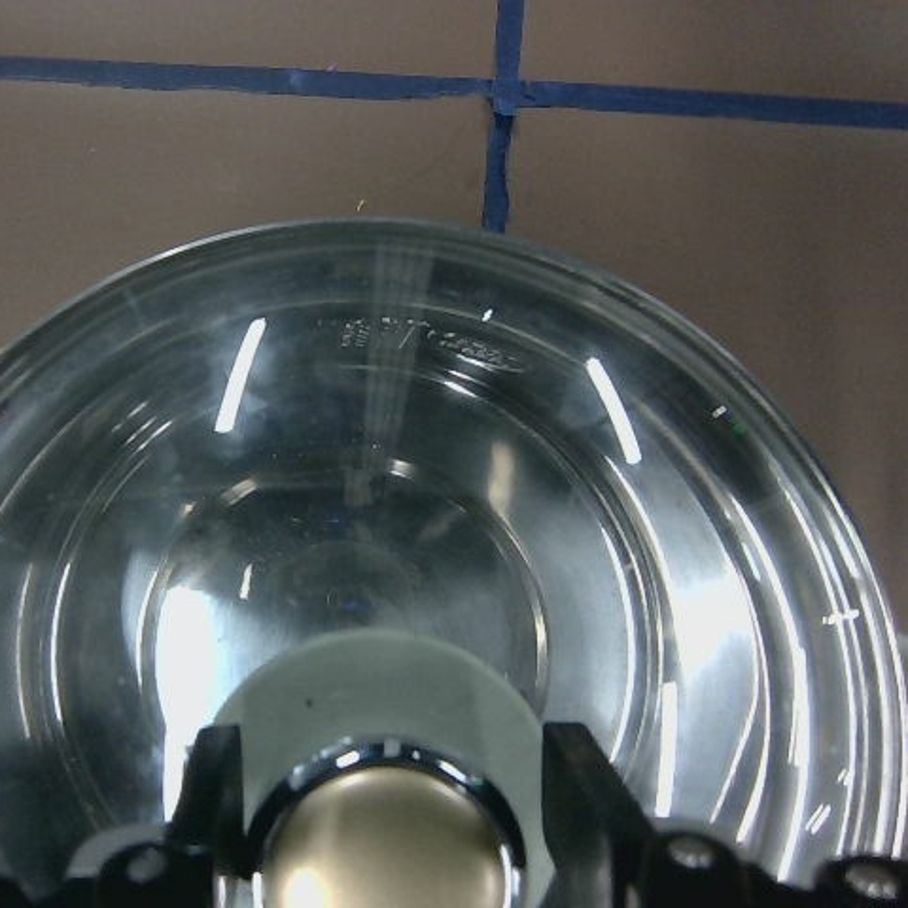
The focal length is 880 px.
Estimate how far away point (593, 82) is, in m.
0.329
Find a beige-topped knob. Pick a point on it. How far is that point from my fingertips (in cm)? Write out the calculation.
Where the fingertips would meet: pixel (392, 770), depth ≈ 16.0 cm
Beige-topped knob: pixel (381, 865), depth ≈ 13.9 cm
Forward = object depth - fingertip depth = 13.9 - 16.0 = -2.1 cm
Right of the fingertips ≈ -0.3 cm
Down from the fingertips ≈ 0.7 cm
Straight-line distance = √(forward² + right² + down²) = √((-2.1)² + (-0.3)² + 0.7²) = 2.2 cm
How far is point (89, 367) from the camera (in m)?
0.205
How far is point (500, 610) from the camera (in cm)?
29.0
